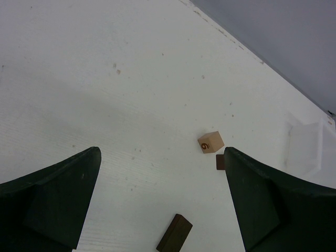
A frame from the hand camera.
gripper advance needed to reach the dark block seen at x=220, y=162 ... 5.3 inches
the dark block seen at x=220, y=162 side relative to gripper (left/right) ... right
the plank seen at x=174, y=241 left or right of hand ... right
